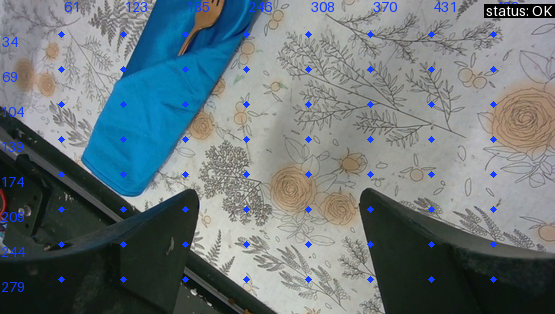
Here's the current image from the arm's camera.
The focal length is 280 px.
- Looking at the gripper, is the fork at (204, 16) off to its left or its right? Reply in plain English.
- Relative to the end effector, the fork at (204, 16) falls on the left.
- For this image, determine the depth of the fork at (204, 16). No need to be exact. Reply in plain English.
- The fork at (204, 16) sits 242 millimetres from the camera.
